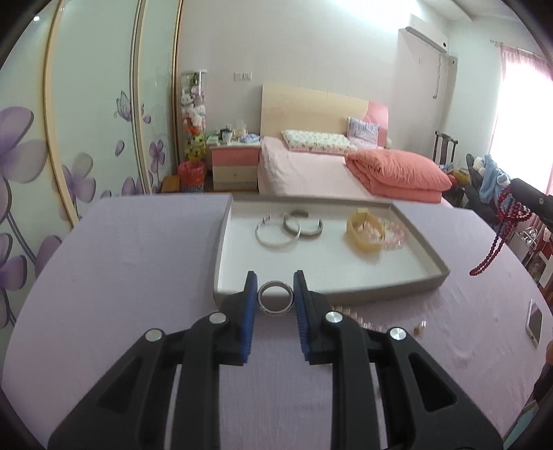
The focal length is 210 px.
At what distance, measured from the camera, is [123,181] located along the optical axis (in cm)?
102.9

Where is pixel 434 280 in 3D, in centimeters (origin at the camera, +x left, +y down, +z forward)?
(-22.9, 7.8, 23.4)

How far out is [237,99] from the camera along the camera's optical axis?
6.072 ft

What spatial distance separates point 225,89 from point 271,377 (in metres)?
2.259

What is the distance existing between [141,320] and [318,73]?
240.7 centimetres

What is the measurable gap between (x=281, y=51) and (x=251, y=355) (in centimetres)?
236.0

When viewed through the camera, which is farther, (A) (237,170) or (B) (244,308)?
(A) (237,170)

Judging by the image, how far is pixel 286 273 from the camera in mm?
271

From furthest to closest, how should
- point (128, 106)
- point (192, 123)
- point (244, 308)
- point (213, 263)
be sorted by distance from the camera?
1. point (192, 123)
2. point (128, 106)
3. point (213, 263)
4. point (244, 308)

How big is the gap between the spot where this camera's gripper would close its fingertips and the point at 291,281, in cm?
13.7

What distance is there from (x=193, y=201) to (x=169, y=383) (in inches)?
15.30

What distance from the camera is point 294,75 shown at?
1.773 m

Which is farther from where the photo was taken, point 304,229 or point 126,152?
point 126,152

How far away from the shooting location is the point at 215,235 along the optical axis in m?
0.324

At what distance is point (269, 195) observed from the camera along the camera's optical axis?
373 millimetres

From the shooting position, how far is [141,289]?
0.222 meters

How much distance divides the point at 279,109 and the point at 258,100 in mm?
246

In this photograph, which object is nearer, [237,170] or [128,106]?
[128,106]

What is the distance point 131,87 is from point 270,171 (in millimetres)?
1154

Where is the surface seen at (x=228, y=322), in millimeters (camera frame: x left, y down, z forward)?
(18, 37, 74)

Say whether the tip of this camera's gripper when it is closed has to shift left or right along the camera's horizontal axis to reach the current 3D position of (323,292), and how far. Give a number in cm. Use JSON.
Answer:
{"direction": "right", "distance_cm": 5.0}

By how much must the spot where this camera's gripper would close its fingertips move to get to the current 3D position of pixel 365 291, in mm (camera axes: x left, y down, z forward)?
(-101, 38, 86)

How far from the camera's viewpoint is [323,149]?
69.34 inches

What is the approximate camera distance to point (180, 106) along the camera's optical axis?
1660 millimetres

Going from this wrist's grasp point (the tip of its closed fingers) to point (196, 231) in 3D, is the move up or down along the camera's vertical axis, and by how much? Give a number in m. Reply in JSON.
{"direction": "up", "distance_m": 0.026}

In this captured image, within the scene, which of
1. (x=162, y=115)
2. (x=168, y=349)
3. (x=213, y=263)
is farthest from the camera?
(x=162, y=115)

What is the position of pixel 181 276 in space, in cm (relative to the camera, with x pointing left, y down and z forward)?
(12.1, 6.5, 25.1)
